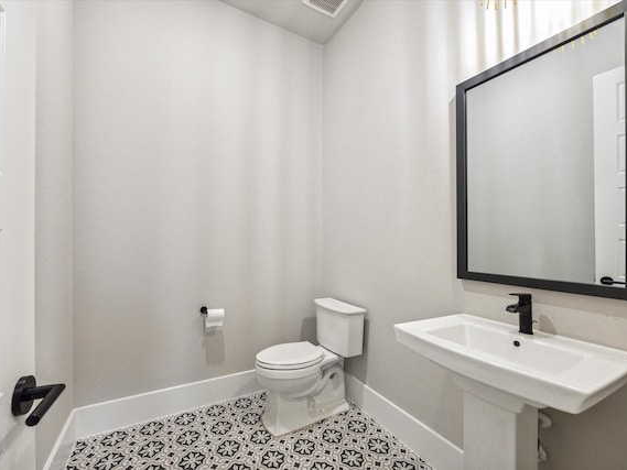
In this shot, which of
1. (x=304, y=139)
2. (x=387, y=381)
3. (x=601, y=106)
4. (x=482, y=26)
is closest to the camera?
(x=601, y=106)

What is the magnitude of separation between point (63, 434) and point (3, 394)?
4.65 feet

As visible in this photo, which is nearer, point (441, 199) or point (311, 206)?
point (441, 199)

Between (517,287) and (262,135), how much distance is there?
1910 mm

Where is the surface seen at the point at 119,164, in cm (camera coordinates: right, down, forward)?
(-121, -44, 185)

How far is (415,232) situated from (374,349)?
0.87 m

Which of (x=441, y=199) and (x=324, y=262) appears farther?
(x=324, y=262)

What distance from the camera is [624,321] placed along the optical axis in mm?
1010

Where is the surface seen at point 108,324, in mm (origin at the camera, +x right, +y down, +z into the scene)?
(-1263, 550, 1822)

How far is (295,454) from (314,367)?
45 cm

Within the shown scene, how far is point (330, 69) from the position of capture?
2531 millimetres

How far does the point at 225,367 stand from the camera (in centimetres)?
219

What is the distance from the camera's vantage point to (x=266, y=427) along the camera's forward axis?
6.08 feet

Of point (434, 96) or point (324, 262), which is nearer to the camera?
point (434, 96)

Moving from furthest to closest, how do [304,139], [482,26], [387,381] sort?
1. [304,139]
2. [387,381]
3. [482,26]

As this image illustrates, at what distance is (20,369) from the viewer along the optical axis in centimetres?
62

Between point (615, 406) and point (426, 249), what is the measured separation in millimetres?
904

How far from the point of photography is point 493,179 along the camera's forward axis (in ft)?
4.68

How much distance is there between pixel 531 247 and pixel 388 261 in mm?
791

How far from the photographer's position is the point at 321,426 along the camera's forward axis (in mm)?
1906

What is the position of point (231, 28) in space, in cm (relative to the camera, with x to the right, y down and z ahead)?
(-61, -154, 222)

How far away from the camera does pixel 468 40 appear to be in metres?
1.49

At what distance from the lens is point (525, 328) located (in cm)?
121
